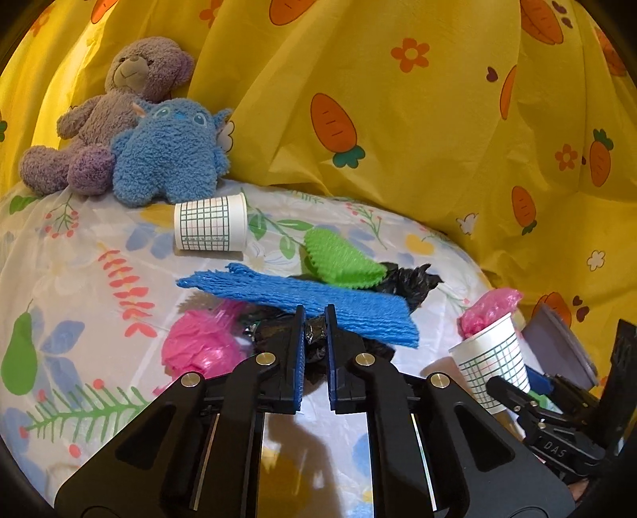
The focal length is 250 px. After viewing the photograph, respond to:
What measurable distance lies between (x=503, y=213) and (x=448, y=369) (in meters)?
0.509

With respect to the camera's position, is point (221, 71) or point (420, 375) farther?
point (221, 71)

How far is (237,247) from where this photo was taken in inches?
9.83

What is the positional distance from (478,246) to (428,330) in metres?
0.397

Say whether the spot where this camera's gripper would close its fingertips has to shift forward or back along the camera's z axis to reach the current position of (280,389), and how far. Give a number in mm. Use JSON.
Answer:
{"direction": "back", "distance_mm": 62}

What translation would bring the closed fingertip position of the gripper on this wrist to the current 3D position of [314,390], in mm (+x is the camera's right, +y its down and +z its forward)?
(0, 71, 36)

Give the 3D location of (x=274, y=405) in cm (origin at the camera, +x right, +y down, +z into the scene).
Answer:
(-1.3, 4.8, 6.6)

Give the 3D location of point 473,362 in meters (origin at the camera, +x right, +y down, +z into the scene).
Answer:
(0.132, 0.091, 0.156)

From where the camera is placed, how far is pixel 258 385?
0.220 ft

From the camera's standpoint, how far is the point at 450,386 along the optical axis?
60 millimetres

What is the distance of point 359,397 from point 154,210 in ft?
1.078

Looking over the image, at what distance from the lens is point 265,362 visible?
0.250 feet

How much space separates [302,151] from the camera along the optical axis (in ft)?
1.405

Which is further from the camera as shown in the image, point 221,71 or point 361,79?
point 361,79

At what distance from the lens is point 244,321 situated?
0.176 metres

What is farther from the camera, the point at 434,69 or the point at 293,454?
the point at 434,69

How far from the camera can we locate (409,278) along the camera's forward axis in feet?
0.746

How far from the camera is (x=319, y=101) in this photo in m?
0.381

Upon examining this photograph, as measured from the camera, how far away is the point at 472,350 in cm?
15.7

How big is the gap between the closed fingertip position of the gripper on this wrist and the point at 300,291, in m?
0.043

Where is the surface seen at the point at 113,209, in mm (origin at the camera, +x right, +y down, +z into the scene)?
(-271, -59, 237)

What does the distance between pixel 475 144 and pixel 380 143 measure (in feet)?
0.623

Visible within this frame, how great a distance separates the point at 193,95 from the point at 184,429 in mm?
477

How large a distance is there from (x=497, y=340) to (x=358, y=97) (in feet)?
1.453

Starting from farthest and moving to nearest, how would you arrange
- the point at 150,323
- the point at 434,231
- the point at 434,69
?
the point at 434,231 > the point at 434,69 > the point at 150,323

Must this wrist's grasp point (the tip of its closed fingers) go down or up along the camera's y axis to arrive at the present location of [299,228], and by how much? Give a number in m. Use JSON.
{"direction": "up", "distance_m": 0.073}

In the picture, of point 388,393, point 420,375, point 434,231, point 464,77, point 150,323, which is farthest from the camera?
point 434,231
